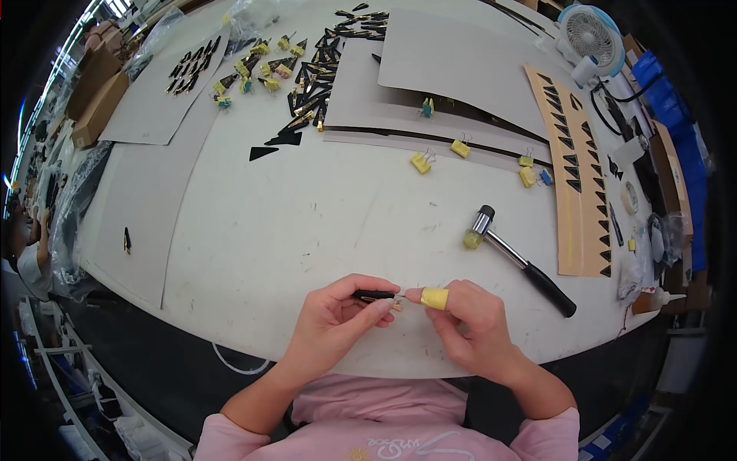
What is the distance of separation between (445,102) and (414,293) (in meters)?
0.287

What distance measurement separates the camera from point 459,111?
1.009ft

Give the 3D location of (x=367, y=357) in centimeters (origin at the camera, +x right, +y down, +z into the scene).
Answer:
(0.6, 15.2, 26.0)

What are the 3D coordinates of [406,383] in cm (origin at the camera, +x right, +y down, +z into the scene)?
(7.2, 24.6, 32.4)

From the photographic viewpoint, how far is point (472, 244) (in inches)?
10.58

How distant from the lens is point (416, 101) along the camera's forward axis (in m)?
0.322

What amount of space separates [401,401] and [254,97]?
1.901ft

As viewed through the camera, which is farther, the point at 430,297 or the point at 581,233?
the point at 581,233

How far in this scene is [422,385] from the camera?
325 millimetres

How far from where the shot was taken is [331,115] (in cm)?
32.2

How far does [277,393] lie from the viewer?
8.13 inches

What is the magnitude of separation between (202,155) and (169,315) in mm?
275

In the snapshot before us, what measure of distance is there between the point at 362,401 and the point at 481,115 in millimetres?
486

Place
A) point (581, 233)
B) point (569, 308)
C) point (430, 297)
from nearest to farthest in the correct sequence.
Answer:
point (430, 297) → point (569, 308) → point (581, 233)

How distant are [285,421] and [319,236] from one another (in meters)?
0.379

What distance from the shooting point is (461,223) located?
0.959 ft

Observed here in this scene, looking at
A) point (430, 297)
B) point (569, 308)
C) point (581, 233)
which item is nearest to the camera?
point (430, 297)

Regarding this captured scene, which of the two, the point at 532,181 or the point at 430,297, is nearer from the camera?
the point at 430,297

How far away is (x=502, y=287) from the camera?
0.274 m

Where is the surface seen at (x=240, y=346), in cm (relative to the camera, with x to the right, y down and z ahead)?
(-16.5, 15.4, 26.3)

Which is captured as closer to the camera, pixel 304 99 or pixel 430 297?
pixel 430 297

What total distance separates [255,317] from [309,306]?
0.116 m

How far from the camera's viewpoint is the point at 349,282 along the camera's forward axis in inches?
8.74
